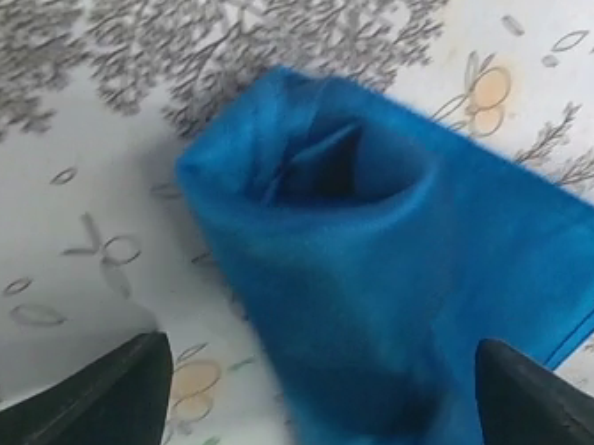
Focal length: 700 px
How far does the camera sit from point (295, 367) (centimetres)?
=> approximately 14.3 centimetres
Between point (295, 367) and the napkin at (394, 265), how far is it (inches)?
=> approximately 1.3 inches
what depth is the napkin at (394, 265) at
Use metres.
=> approximately 0.128 metres
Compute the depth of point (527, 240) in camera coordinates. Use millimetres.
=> approximately 179 millimetres
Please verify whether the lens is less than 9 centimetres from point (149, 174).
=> nope
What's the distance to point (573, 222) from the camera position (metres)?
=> approximately 0.183 metres
